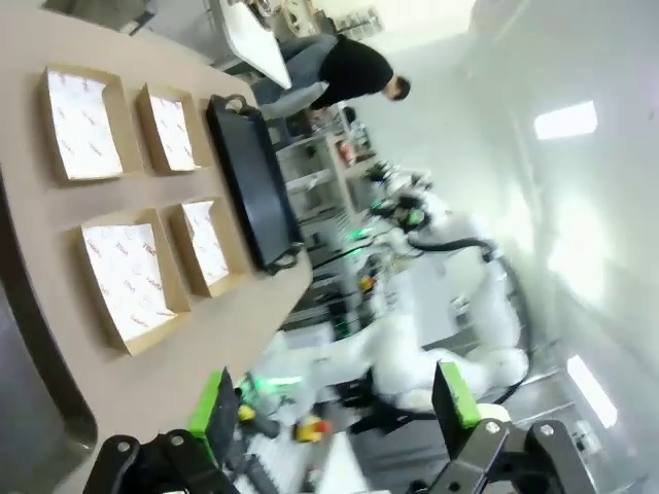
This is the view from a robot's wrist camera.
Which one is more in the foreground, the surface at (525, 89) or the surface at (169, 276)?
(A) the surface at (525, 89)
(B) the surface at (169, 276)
(B) the surface at (169, 276)
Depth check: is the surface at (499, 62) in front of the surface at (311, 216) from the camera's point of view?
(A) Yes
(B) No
(B) No
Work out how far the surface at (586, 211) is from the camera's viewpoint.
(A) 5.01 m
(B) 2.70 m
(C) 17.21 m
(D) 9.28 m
(B) 2.70 m
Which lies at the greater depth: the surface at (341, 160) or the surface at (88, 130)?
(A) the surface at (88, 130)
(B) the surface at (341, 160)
(B) the surface at (341, 160)
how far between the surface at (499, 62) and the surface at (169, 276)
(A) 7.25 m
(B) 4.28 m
(B) 4.28 m
